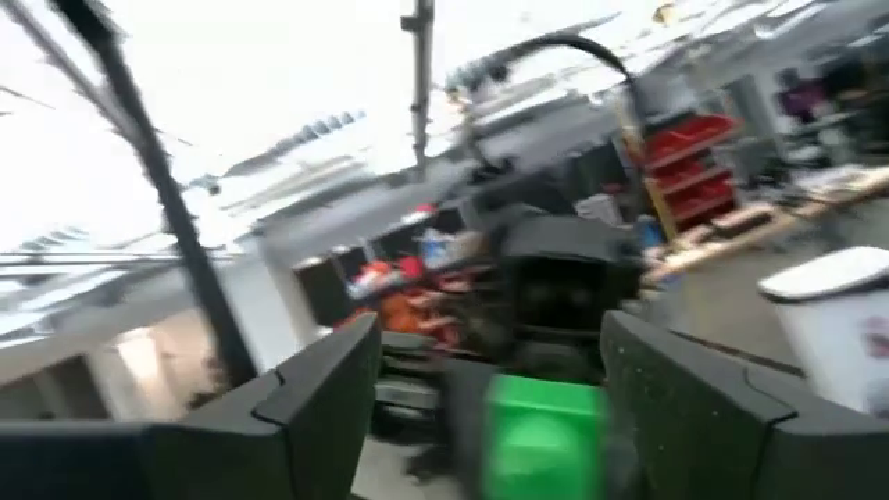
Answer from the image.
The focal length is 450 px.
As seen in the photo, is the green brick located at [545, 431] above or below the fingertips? below
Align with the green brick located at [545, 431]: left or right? right
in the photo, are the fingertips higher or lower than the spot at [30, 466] higher
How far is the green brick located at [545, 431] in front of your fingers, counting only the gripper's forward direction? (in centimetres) 0.8
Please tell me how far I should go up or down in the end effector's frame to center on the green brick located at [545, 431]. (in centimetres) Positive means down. +3.8
